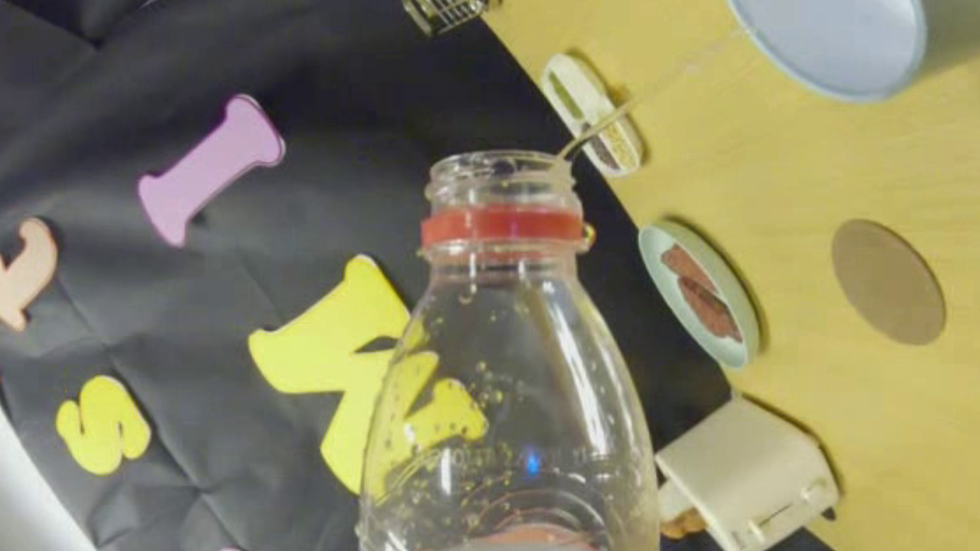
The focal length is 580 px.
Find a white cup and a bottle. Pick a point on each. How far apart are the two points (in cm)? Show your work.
White cup: pixel (899, 20), depth ~ 8.9 cm
Bottle: pixel (509, 530), depth ~ 9.1 cm
Gap across the image ~ 15.2 cm
Depth gap = 9.1 - 8.9 = 0.2 cm
Total distance = sqrt(gap across the image**2 + depth gap**2) = sqrt(15.2**2 + 0.2**2) = 15.2 cm
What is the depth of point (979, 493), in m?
0.31
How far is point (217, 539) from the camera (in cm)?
99.6
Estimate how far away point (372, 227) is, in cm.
82.7
